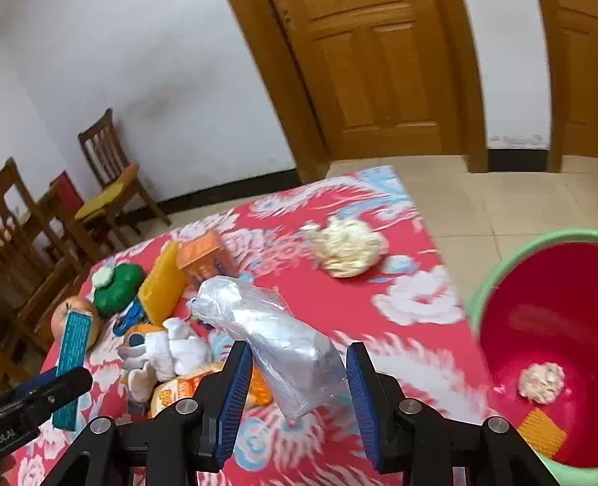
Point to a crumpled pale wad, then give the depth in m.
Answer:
(347, 246), 0.236 m

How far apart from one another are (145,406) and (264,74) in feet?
4.645

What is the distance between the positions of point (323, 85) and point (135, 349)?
1.604m

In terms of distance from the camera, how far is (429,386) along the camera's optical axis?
156mm

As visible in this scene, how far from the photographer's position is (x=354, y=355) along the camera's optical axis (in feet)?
0.323

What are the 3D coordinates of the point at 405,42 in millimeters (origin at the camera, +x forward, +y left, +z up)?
(1154, -506, 992)

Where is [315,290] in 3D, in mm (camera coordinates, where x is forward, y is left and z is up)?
(257, -14, -41)

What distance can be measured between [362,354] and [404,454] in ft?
0.142

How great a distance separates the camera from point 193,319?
0.911 feet

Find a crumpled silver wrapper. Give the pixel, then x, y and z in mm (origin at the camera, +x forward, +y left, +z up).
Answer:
(270, 329), at (109, 11, -32)

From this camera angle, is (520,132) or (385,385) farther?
(520,132)

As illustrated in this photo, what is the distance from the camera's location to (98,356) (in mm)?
289

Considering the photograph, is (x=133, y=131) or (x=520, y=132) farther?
(x=133, y=131)

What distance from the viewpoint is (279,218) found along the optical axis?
0.374 metres

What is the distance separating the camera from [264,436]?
0.543ft

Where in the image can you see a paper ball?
(542, 382)

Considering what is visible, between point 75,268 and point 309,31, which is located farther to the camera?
point 309,31

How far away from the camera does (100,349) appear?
29.8 cm

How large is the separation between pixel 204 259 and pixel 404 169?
1.419m

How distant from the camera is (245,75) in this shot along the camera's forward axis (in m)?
1.279
